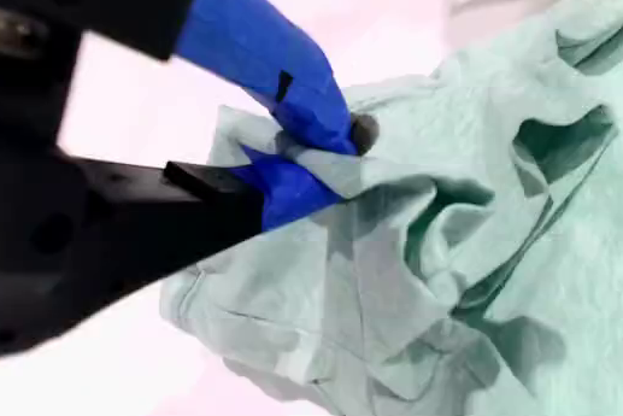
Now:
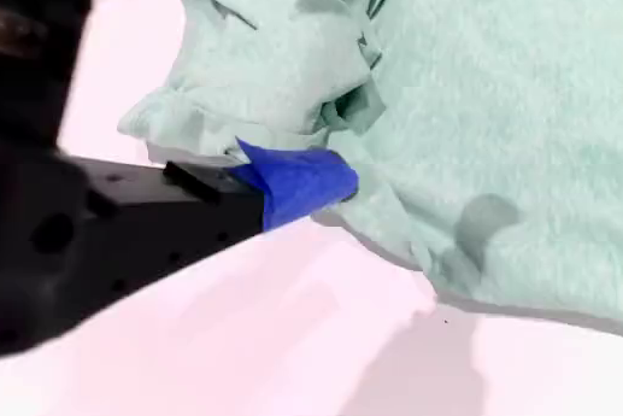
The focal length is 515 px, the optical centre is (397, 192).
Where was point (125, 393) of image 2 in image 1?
out of view
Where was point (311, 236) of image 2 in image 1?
out of view
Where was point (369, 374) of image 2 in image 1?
out of view
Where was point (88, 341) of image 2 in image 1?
out of view
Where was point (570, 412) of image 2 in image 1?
out of view
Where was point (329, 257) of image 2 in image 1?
out of view
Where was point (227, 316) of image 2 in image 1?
out of view
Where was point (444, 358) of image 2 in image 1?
out of view
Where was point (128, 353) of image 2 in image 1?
out of view
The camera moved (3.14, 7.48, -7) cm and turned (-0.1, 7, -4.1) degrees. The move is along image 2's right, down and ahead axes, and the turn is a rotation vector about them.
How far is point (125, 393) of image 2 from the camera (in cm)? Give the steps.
Match in image 1: out of view, so can't triangulate
Depth by eye ≈ 20.7 cm
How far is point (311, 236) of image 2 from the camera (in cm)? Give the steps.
Match in image 1: out of view, so can't triangulate
Depth by eye ≈ 18.9 cm
